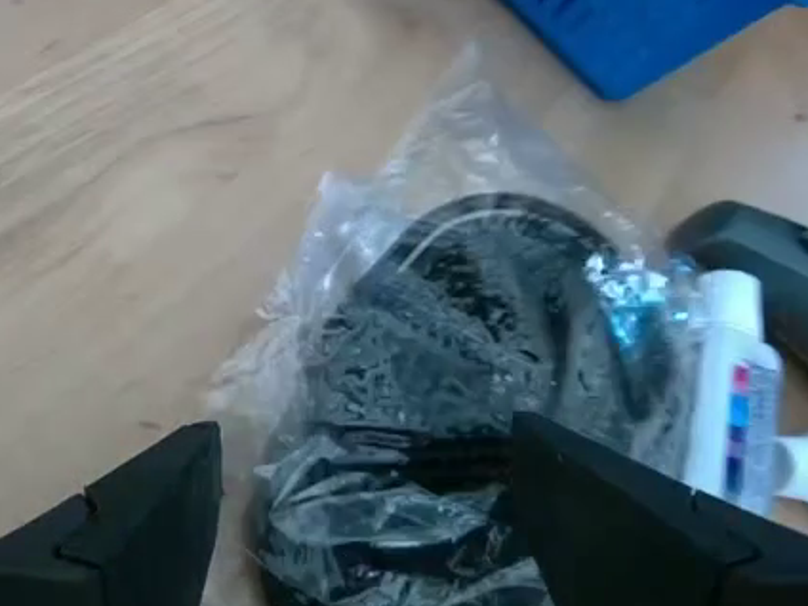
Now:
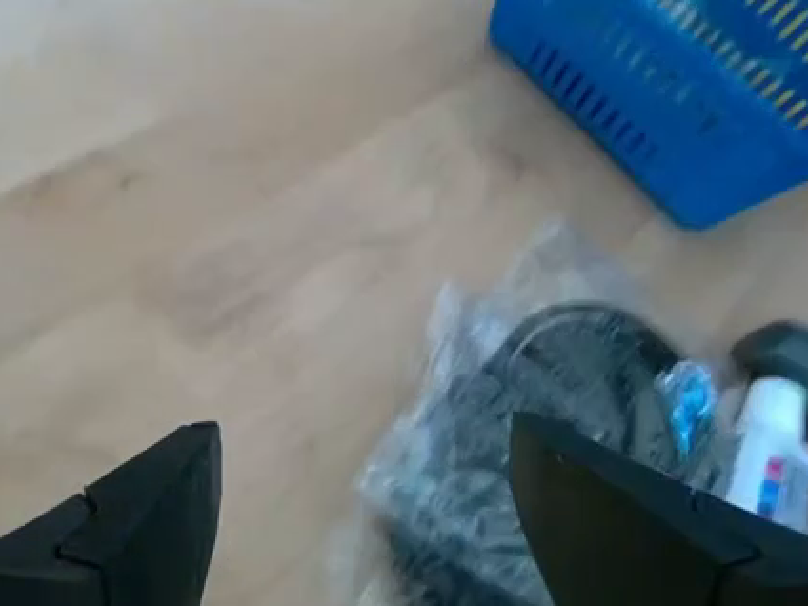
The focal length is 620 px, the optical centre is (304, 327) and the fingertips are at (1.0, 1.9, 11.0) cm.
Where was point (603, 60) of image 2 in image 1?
out of view
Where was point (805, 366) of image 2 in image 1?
[761, 254]
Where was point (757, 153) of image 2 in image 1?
out of view
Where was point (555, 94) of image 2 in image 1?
out of view
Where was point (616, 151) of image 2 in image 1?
[523, 5]
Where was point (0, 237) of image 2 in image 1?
out of view
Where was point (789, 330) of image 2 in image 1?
[733, 213]
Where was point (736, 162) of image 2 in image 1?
[674, 3]
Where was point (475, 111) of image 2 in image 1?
out of view
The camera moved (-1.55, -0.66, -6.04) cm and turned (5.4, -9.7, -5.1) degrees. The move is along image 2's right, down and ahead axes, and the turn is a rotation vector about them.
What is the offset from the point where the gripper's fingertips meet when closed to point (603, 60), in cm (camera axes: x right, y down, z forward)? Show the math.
In image 1: out of view, so can't triangulate
Depth ≈ 24.1 cm
Right of the camera ≈ 11.8 cm
Down from the camera ≈ -10.5 cm
Offset = (right, down, depth) − fingertips = (11.8, -10.5, 24.1) − (1.0, 1.9, 11.0) = (10.8, -12.4, 13.1) cm
If I closed now, would that point be between the fingertips? no
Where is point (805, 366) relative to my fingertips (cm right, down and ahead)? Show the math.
In image 1: (761, 254)
Lens distortion: small
Without the rotation = (761, 254) rotated by (-5.4, 9.7, 5.1) degrees = (949, 358)
Disparity in x = 949 − 805 = 144 px
Pixels from centre = 949 − 304 = 645 px
Depth = (focal length × move right − pixels from centre × move ahead) / disparity = (620 × (-1.55) − 645 × (-6.04)) / 144 = (-961 − (-3895.8)) / 144 = 2934.8 / 144 = 20.4 cm
Right of the camera ≈ 16.7 cm
Down from the camera ≈ 1.3 cm
Offset = (right, down, depth) − fingertips = (16.7, 1.3, 20.4) − (1.0, 1.9, 11.0) = (15.7, -0.6, 9.4) cm
If I closed now, would that point be between the fingertips? no
